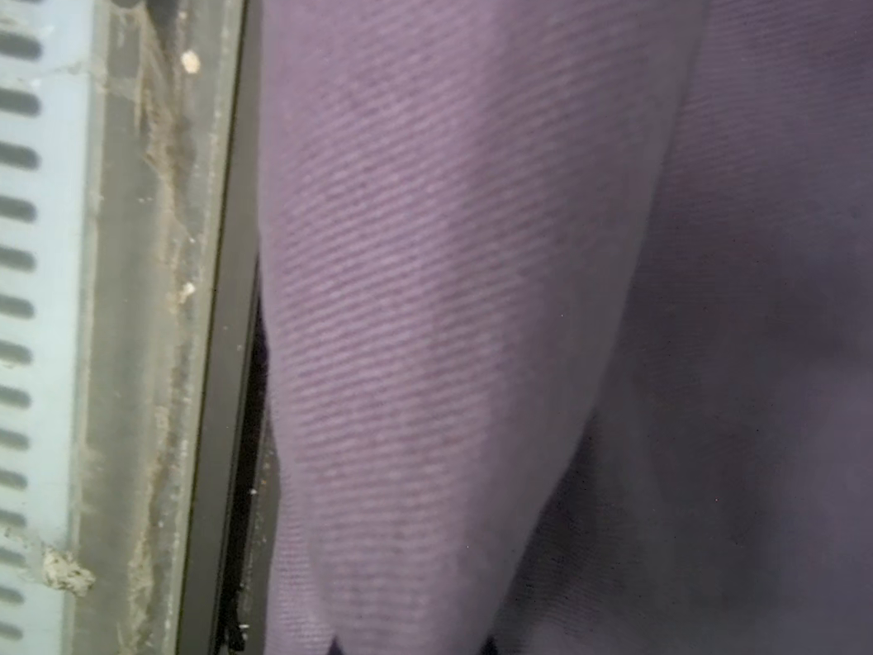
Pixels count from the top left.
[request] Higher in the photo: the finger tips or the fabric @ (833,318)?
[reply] The fabric @ (833,318)
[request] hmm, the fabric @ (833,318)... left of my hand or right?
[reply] right
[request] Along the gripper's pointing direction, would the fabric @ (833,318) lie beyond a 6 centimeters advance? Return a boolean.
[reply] False
